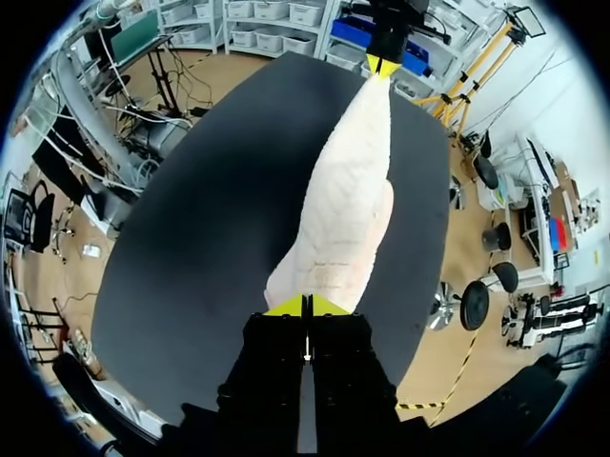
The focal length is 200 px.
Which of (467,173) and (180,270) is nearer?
(180,270)

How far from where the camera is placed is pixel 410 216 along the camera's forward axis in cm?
41.3

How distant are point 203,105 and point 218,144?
144.6 cm

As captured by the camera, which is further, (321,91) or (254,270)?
(321,91)

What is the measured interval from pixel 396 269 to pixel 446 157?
0.433m

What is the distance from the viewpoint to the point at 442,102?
3.815 feet

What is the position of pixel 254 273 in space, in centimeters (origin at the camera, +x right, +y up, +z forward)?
(-9.4, -8.2, 32.6)

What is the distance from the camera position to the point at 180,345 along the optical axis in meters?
0.260

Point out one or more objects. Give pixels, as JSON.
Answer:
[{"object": "towel", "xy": [348, 206]}]

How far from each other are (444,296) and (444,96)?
5.117 ft

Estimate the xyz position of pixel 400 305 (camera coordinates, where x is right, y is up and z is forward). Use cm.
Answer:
(18.2, -15.9, 34.9)

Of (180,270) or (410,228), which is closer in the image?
(180,270)

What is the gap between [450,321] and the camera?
111.8 centimetres

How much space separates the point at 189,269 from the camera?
1.008 ft

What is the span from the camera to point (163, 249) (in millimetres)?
307

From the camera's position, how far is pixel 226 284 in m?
0.313

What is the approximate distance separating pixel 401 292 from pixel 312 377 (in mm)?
239

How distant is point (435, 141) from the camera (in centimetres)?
52.4
